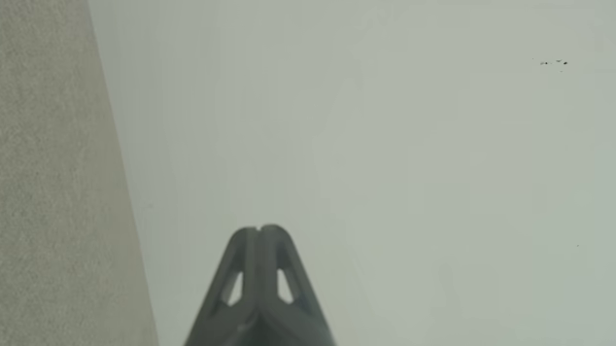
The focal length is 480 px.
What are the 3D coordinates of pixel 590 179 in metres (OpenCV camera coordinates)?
(0.411, 0.010, 0.713)

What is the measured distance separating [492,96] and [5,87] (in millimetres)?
576

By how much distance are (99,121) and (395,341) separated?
0.701 m

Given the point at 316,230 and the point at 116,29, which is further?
the point at 316,230

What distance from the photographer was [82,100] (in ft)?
1.022

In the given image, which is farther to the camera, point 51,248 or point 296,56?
point 296,56

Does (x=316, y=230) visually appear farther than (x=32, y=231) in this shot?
Yes

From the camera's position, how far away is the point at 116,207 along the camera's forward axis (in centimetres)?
36.7

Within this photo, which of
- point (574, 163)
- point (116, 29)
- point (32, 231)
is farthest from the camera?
point (574, 163)

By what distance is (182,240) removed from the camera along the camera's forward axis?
731mm

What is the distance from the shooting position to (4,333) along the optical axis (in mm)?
215

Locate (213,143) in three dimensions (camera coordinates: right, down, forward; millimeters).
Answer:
(-132, -41, 654)

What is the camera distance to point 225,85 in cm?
61.6

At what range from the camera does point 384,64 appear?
61.8 cm

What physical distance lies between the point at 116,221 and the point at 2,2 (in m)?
0.185

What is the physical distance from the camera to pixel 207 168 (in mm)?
671

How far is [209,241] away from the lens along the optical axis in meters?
0.733

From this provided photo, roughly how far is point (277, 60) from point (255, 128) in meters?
0.096

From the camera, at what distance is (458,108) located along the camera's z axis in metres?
0.652

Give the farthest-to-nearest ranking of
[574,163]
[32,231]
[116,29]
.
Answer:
[574,163]
[116,29]
[32,231]

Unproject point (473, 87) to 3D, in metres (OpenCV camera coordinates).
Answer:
(0.214, -0.110, 0.640)

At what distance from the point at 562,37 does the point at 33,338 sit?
644 millimetres

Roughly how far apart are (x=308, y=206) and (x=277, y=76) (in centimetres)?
20.3
